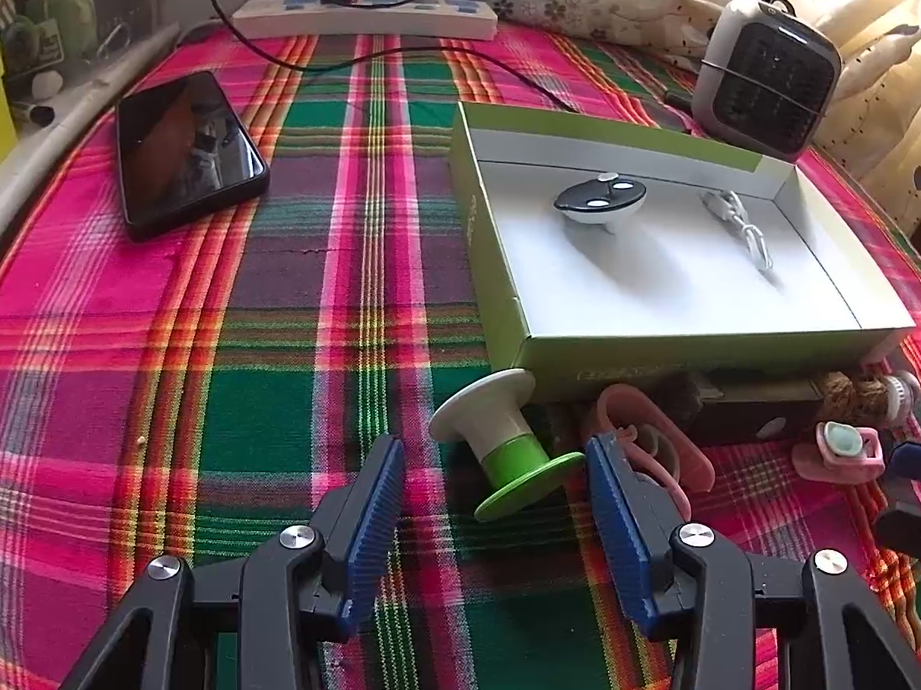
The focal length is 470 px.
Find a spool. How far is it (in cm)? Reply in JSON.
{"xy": [483, 414], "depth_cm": 12.3}
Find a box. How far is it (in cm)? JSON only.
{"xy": [580, 305], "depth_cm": 18.6}
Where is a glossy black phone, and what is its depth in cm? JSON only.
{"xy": [187, 157], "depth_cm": 19.1}
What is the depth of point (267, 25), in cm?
33.0
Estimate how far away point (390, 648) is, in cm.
10.0
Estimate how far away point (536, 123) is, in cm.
22.6
